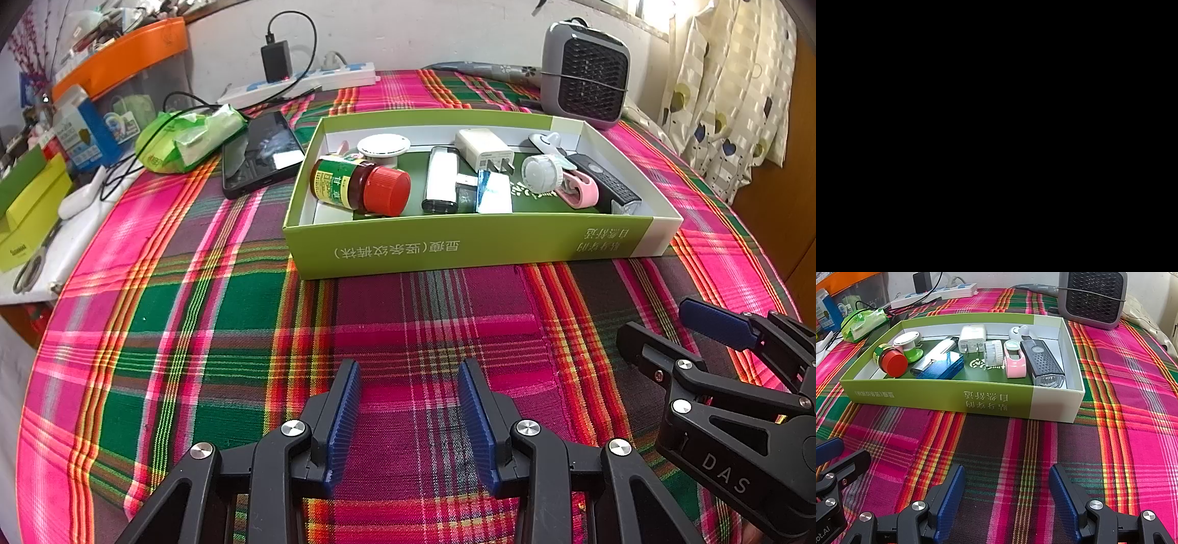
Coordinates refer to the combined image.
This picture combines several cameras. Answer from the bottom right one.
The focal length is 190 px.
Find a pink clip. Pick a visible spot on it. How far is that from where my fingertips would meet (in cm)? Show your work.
Where the fingertips would meet: at (1006, 473), depth ~ 12.9 cm
Pink clip: at (1014, 362), depth ~ 16.7 cm
Forward = object depth - fingertip depth = 16.7 - 12.9 = 3.8 cm
Right of the fingertips ~ 0.7 cm
Down from the fingertips ~ -9.0 cm
Distance = sqrt(forward**2 + right**2 + down**2) = sqrt(3.8**2 + 0.7**2 + (-9.0)**2) = 9.8 cm
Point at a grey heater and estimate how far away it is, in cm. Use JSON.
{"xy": [1093, 292], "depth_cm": 23.0}
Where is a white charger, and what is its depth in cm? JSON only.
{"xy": [973, 336], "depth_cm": 20.3}
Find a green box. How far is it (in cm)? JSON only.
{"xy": [957, 396], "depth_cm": 14.0}
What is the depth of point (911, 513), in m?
0.07
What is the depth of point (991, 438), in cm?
14.3
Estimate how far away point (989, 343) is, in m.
0.18
